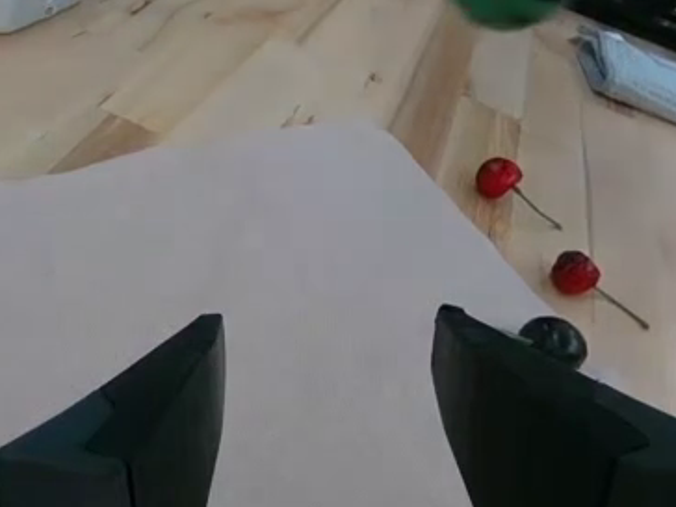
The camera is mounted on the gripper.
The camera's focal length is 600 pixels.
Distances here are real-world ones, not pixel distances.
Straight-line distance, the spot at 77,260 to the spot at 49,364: 4.6 cm.
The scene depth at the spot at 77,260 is 21.7 cm.
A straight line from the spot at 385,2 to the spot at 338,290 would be 34.1 cm long.
